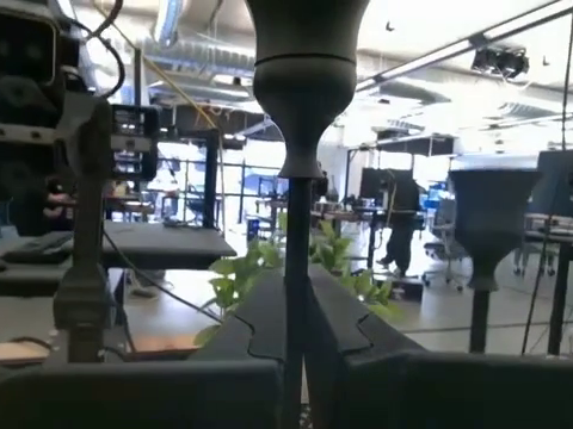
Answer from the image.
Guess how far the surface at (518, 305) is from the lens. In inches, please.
174.6 inches

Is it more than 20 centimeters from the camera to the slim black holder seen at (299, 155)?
no

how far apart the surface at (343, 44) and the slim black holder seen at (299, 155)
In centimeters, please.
2.8 centimeters

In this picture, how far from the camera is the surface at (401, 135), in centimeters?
522.4 centimeters

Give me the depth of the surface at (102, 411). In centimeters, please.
3.3 centimeters

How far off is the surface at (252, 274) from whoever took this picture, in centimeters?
32.4 centimeters

